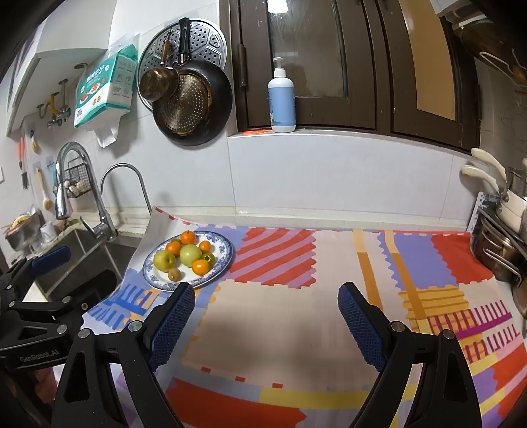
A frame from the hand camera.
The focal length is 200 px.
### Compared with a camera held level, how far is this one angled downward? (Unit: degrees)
26°

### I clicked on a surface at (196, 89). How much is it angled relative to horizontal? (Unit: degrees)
86°

